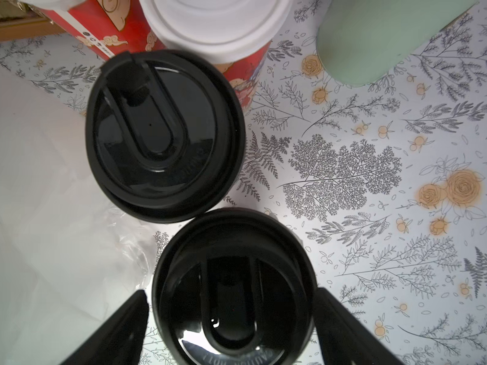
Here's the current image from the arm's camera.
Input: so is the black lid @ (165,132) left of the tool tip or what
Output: yep
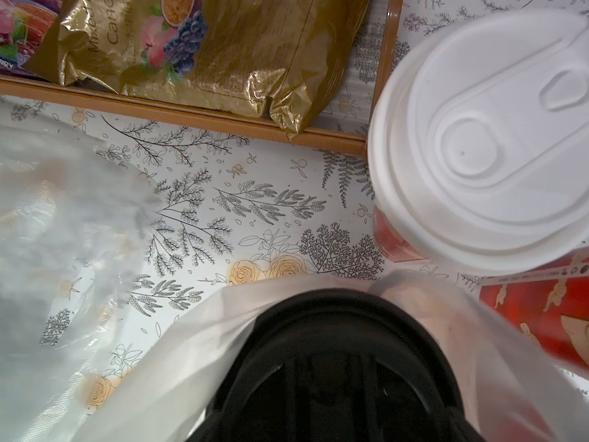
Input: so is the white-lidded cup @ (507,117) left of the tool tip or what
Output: nope
